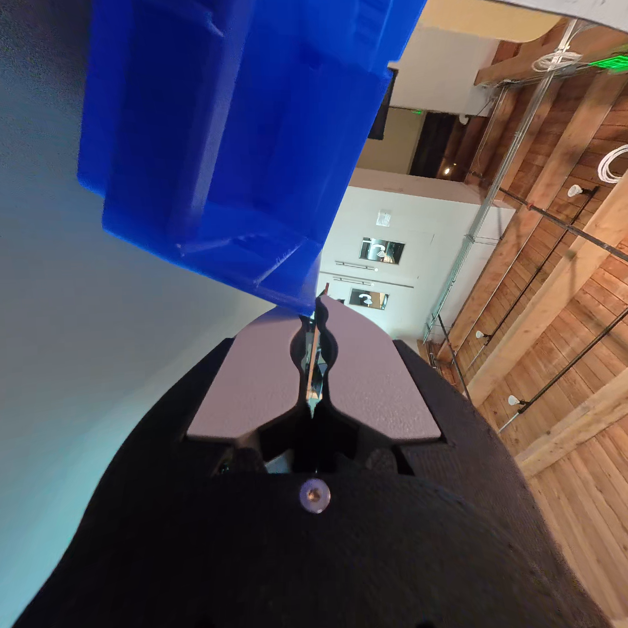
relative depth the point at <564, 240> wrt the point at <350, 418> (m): 3.139
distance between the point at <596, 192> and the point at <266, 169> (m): 4.213
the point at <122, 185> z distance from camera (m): 0.083
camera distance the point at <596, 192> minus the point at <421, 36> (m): -2.118
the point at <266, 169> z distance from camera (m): 0.317
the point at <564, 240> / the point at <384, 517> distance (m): 4.482
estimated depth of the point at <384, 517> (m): 0.047
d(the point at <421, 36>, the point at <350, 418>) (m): 7.504
